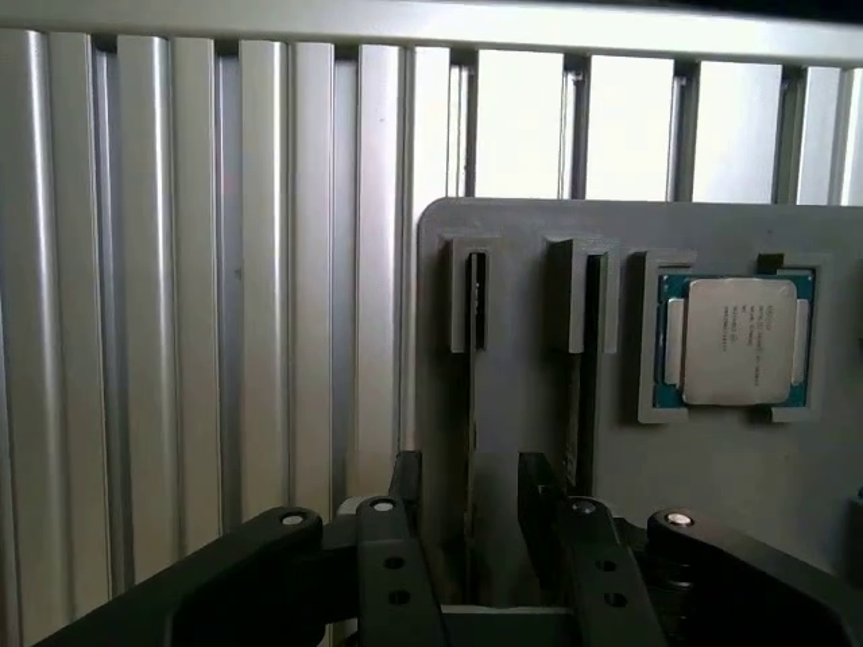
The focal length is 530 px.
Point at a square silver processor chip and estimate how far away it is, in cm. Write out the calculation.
Location: (742, 320)
Opposite edges: (737, 404), (743, 278)
Size in the image = sqrt((743 - 737)^2 + (404 - 278)^2) = 126 px
Real size ≈ 4.2 cm
Distance from the camera = focal length * real size / size in the image = 530 * 4.2 / 126 = 17.7 cm
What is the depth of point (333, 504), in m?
0.196
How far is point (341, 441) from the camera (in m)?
0.195
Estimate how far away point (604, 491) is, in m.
0.190
